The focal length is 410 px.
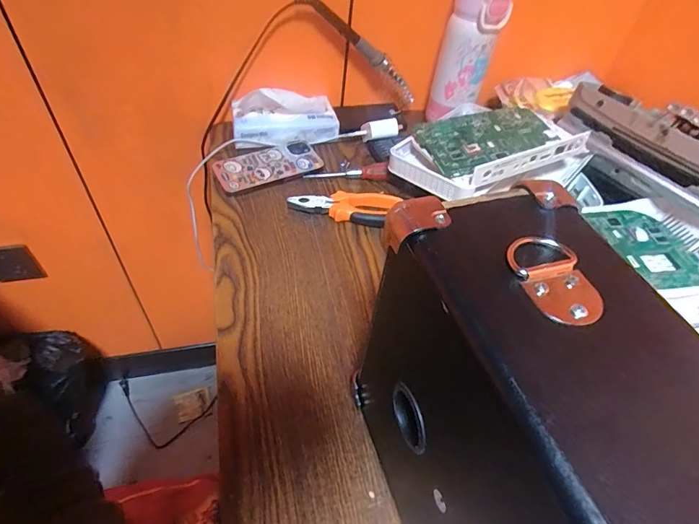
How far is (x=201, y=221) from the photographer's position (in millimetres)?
757

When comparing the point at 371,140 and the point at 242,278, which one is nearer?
the point at 242,278

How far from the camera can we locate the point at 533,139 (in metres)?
0.513

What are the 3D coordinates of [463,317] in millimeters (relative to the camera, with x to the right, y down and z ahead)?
(72, 36, 271)

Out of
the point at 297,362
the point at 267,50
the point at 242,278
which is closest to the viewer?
the point at 297,362

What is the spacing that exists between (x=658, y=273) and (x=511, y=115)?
0.806ft

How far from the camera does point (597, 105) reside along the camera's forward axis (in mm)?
547

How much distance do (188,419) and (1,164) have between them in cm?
69.2

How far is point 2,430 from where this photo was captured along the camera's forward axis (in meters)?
0.730

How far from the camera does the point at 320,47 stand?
0.630m

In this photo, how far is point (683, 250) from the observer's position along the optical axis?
481 millimetres

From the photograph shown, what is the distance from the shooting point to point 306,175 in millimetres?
559

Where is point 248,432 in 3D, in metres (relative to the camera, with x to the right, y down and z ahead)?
(-0.085, 0.141, 0.335)

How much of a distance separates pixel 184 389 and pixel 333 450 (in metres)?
0.869

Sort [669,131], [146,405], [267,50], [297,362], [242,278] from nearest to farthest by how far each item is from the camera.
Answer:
[297,362]
[242,278]
[669,131]
[267,50]
[146,405]

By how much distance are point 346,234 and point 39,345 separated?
2.461ft

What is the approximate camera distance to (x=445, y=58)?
1.941ft

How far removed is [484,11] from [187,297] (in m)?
0.844

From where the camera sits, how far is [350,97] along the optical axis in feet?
2.166

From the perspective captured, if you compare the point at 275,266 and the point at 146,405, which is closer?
the point at 275,266

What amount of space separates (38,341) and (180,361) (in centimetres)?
35.1

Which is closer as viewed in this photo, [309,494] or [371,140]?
[309,494]

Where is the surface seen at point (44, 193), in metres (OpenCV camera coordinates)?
(-0.556, -0.124, 0.710)
